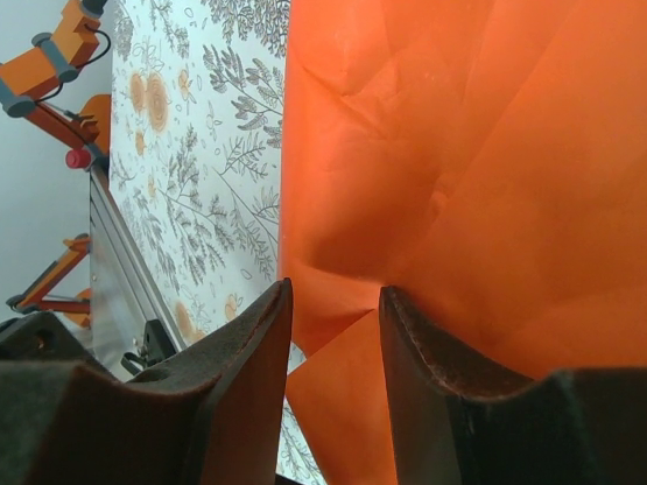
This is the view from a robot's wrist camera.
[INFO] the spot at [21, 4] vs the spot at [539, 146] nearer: the spot at [539, 146]
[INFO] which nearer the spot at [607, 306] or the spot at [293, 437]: the spot at [607, 306]
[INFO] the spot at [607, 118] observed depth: 4 inches
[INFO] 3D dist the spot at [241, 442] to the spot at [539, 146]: 3 inches
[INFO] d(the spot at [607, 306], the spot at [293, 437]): 7 inches
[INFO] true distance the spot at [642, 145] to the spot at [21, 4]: 19 inches
